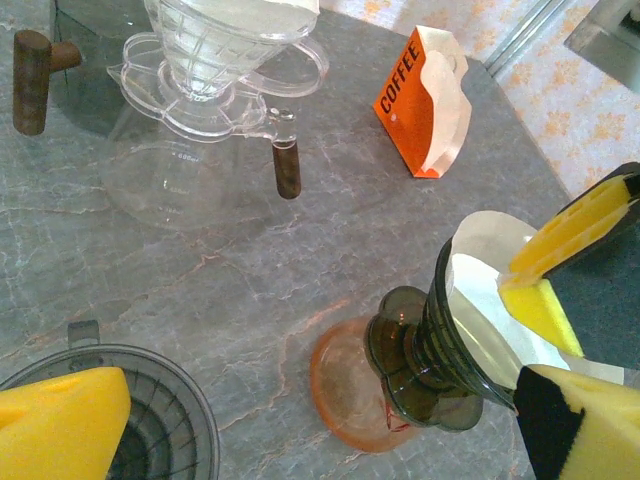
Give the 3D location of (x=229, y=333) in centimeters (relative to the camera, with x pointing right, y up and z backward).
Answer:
(-6.6, -7.1, -30.3)

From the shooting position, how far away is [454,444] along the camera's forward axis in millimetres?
340

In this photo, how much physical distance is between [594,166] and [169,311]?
77.3 cm

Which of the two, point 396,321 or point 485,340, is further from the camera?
point 396,321

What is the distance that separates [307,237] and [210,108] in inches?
6.60

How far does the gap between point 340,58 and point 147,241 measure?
16.77 inches

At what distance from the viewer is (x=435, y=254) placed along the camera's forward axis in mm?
456

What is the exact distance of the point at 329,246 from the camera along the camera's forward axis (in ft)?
1.286

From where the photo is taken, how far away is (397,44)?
705 millimetres

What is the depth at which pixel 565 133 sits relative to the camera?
2.481ft

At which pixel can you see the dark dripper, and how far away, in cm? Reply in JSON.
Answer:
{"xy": [430, 351], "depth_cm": 21.0}

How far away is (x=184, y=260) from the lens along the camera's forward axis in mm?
317

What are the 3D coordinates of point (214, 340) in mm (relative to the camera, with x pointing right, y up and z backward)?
(-76, -75, -295)

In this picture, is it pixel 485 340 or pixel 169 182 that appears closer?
pixel 485 340

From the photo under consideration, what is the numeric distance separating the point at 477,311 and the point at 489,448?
25.0 centimetres

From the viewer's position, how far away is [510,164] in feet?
2.157

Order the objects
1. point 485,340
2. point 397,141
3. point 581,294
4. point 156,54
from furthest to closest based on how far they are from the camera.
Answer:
1. point 397,141
2. point 156,54
3. point 485,340
4. point 581,294

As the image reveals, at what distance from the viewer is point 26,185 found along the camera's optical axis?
291 millimetres
